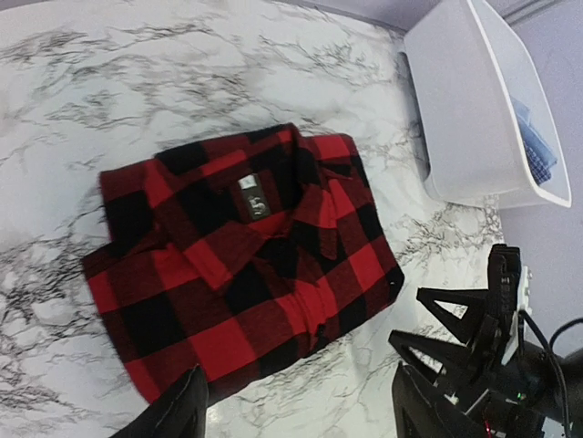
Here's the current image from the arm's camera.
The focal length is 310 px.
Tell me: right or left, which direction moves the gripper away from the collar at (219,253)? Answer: right
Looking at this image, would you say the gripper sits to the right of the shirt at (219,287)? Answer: yes
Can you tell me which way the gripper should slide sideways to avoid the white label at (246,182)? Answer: right
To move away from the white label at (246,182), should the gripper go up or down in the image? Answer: down
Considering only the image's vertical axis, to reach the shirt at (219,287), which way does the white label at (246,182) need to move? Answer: down
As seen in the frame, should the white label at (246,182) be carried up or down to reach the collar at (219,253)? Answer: down
